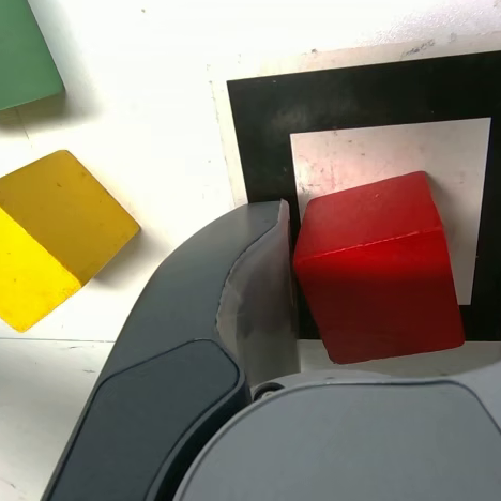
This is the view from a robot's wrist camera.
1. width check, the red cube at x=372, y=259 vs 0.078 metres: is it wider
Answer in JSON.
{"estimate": false}
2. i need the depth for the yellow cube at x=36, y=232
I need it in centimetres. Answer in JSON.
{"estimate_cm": 12.6}
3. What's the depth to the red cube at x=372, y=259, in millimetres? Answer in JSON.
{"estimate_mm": 111}
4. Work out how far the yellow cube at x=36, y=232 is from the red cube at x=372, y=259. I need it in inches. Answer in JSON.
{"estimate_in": 3.9}
